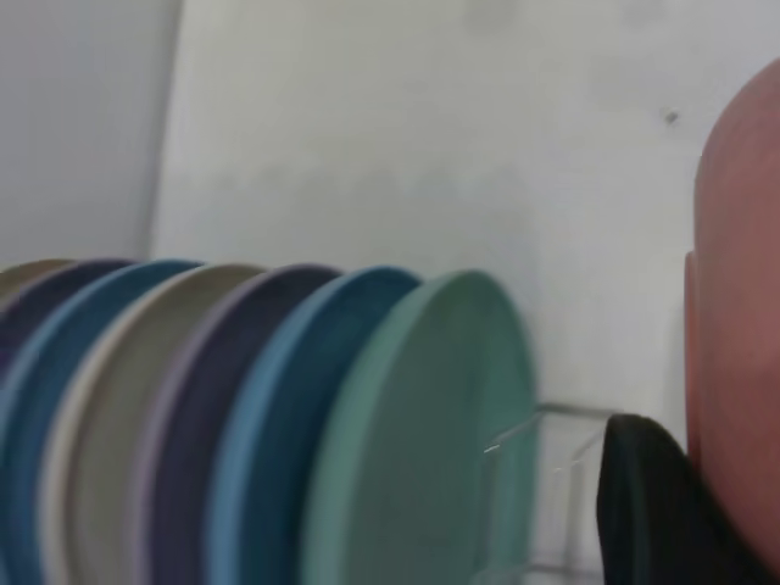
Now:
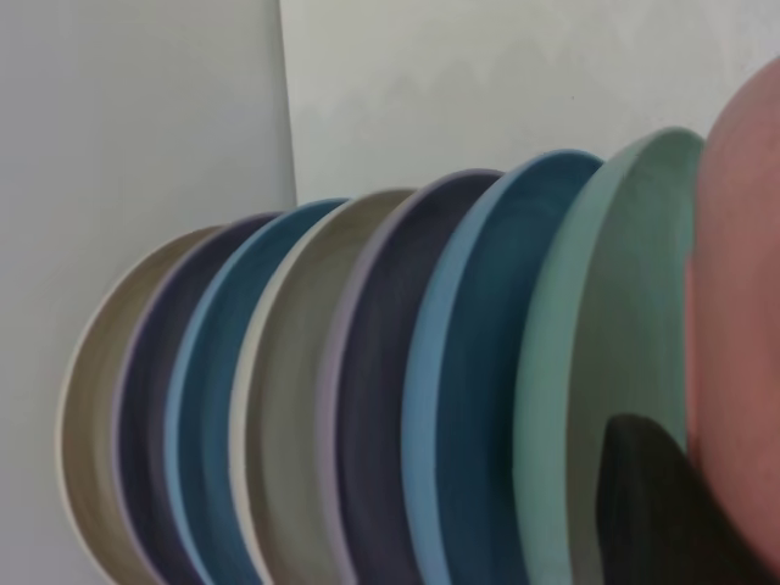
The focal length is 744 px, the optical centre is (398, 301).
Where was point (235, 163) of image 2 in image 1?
[100, 203]
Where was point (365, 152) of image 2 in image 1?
[229, 223]
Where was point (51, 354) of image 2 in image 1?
out of view
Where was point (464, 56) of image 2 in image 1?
[336, 165]
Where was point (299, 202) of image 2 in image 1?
[154, 253]
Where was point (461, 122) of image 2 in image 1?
[322, 219]
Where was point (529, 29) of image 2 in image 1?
[394, 158]
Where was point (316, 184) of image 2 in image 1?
[175, 240]
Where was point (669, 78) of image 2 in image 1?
[495, 228]
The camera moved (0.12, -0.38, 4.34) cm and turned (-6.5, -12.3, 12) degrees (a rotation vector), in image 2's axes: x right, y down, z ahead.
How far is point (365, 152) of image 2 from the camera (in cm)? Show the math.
Match in image 1: (229, 223)
Lens distortion: small
With the camera's turn undone = (229, 223) rotated by (6.5, 12.3, -12) degrees = (368, 160)
Shift in y = 160 − 152 = 8 px, too small to triangulate
Depth ≈ 47.2 cm
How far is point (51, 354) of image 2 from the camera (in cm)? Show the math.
Match in image 1: out of view, so can't triangulate
Depth ≈ 39.4 cm
